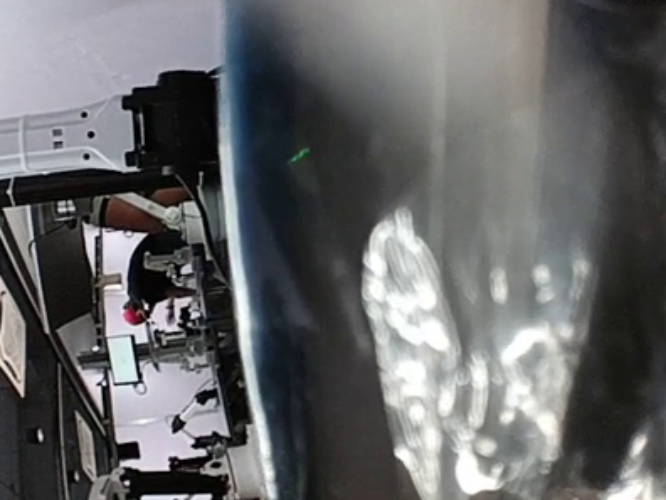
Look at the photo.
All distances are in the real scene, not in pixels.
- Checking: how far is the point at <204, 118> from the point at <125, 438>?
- About 333.8 centimetres.
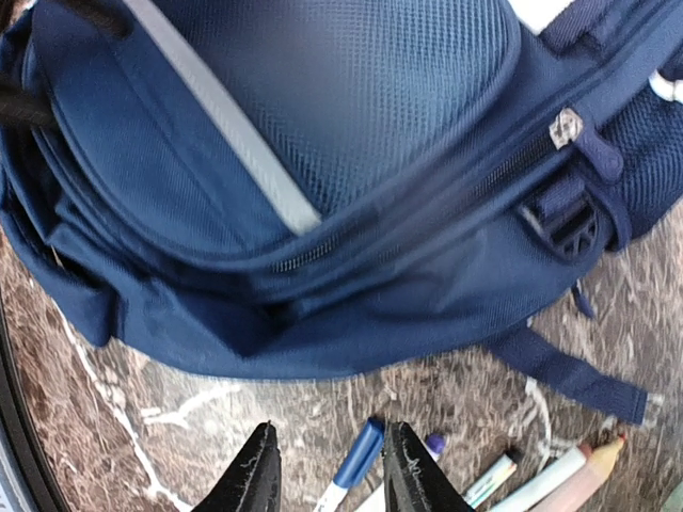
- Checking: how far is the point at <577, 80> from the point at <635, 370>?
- About 17.6 centimetres.
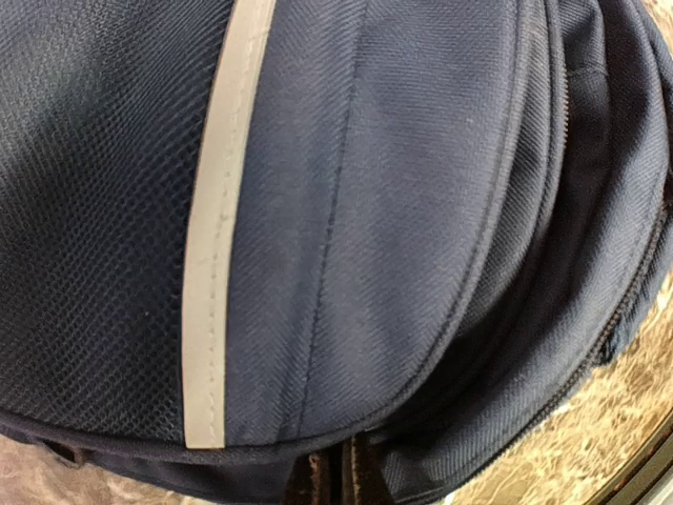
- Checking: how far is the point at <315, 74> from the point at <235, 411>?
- About 6.8 centimetres.
